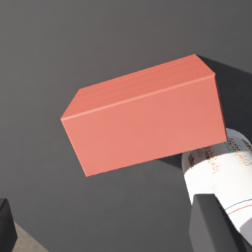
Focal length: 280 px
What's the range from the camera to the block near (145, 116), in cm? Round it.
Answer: Roughly 15 cm.
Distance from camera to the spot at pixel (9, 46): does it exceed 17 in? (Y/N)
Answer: N
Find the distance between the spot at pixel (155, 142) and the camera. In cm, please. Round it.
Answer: It's 16 cm away.
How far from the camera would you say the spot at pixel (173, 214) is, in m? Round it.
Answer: Roughly 0.26 m from the viewpoint.
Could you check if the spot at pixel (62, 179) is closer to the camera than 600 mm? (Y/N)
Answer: Y
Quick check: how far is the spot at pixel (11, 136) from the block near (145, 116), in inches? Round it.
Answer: I get 5 in.
